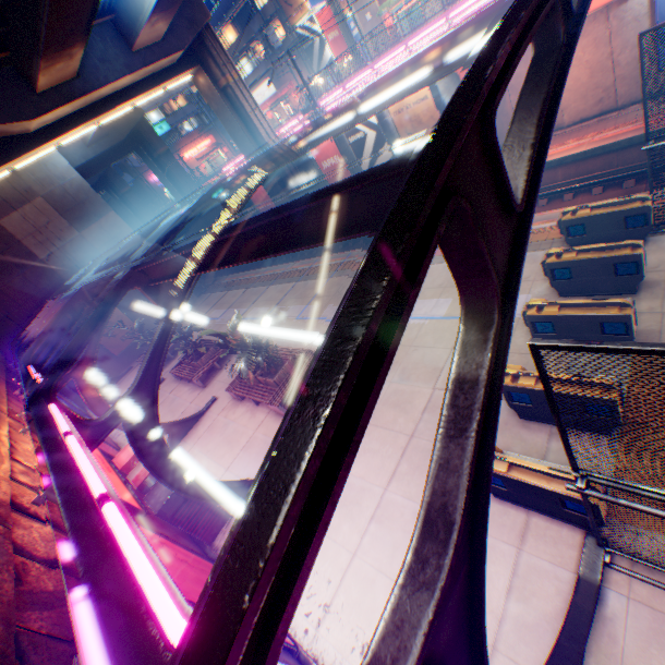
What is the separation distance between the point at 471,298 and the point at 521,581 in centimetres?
588

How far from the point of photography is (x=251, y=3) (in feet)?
114

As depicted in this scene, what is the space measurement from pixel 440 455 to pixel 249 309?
69.0ft

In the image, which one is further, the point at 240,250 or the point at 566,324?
the point at 566,324

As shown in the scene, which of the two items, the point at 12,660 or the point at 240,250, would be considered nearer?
the point at 12,660

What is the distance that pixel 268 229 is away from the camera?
394 cm

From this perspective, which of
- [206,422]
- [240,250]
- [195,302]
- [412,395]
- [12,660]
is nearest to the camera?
[12,660]

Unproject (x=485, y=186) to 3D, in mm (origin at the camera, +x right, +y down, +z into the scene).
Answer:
(1090, -1037, 2453)

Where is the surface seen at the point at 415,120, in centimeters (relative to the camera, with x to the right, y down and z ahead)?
(470, -1195, 1945)

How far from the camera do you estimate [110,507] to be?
2.81 m

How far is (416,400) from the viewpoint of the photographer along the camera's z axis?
9.76 m

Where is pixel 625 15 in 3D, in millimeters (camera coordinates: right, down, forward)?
(11239, -12166, 13089)

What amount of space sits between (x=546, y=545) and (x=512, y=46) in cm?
714

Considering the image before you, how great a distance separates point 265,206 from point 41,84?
18144mm

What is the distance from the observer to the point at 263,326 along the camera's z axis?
19.2 meters

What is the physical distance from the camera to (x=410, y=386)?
10278 millimetres

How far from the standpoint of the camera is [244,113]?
2357cm

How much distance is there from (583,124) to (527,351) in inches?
555

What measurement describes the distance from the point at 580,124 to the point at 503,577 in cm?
1933

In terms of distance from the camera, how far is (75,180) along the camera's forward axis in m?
25.1

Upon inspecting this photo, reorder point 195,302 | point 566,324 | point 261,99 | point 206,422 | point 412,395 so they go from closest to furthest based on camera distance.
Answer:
point 566,324, point 412,395, point 206,422, point 195,302, point 261,99

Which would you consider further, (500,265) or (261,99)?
(261,99)

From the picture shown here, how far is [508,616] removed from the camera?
5.62 m
